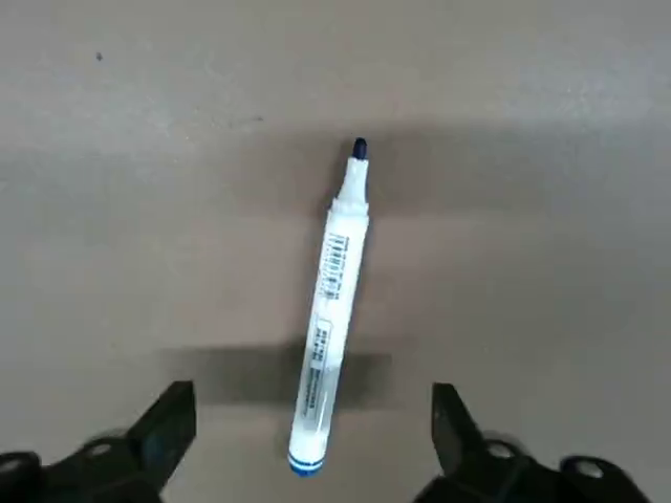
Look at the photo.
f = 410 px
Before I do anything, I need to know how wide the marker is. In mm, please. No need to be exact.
Approximately 15 millimetres.

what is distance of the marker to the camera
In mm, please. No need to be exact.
Approximately 148 millimetres.

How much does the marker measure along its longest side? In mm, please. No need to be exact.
around 136 millimetres

